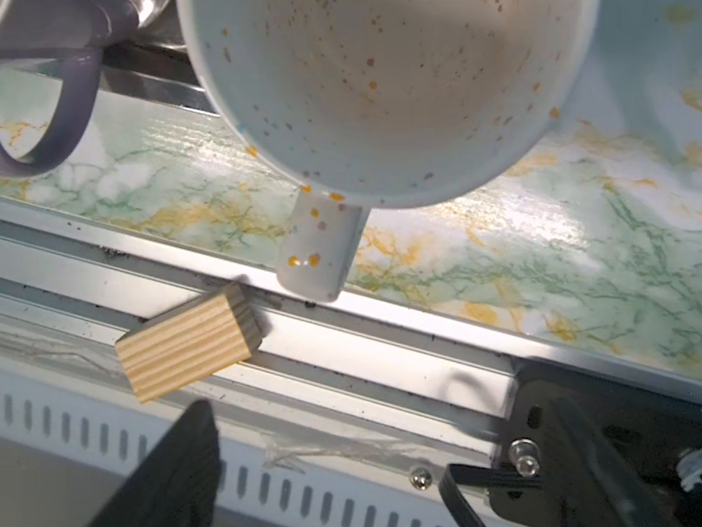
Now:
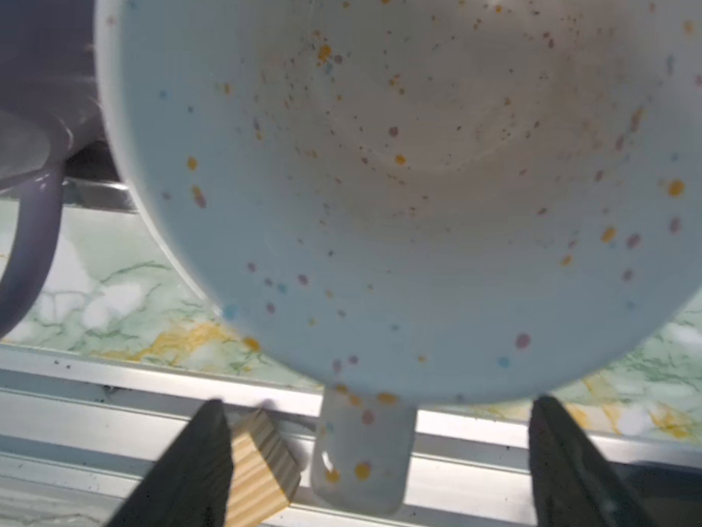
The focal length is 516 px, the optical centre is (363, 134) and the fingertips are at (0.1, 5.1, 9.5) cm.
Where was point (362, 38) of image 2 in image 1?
out of view
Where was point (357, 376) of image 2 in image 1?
[318, 183]
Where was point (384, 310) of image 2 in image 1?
[337, 158]
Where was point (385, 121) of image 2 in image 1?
[365, 53]
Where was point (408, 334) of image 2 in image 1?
[356, 169]
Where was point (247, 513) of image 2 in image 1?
[216, 359]
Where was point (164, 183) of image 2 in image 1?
[207, 37]
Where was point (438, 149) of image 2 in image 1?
[403, 81]
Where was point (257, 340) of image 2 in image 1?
[251, 152]
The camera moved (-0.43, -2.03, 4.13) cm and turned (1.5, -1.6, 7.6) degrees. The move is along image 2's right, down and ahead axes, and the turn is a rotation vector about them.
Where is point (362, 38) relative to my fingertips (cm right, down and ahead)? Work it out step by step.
In image 1: out of view, so can't triangulate
Depth by eye ~ 15.2 cm
Right of the camera ~ 0.0 cm
Down from the camera ~ -2.6 cm
From the fingertips = (right, down, depth) - fingertips = (0.0, -2.6, 15.2) - (0.1, 5.1, 9.5) = (-0.1, -7.7, 5.7) cm
Between the fingers? no
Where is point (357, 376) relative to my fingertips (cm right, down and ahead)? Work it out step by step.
In image 1: (318, 183)
Lens distortion: small
Without the rotation = (318, 183) rotated by (-1.5, 1.6, -7.6) degrees = (340, 201)
Disparity in y = 201 - 376 = -175 px
Pixels from centre = 201 - 134 = 67 px
Depth = (focal length * move down - pixels from centre * move ahead) / disparity = (516 * (-2.03) - 67 * 4.13) / (-175) = (-1047.48 - 276.71) / (-175) = -1324.19 / (-175) = 7.6 cm
Right of the camera ~ -0.1 cm
Down from the camera ~ 3.3 cm
From the fingertips = (right, down, depth) - fingertips = (-0.1, 3.3, 7.6) - (0.1, 5.1, 9.5) = (-0.2, -1.8, -1.9) cm
Between the fingers? no
